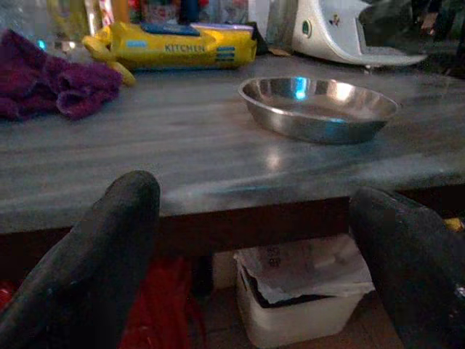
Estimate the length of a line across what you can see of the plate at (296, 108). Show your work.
Actual size ≈ 12.5 cm
Edges: (246, 103), (389, 118)
Apparent size = √((389 - 246)² + (118 - 103)²) = 144 px
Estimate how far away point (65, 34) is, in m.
0.616
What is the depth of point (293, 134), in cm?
26.4
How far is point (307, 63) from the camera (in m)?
0.630
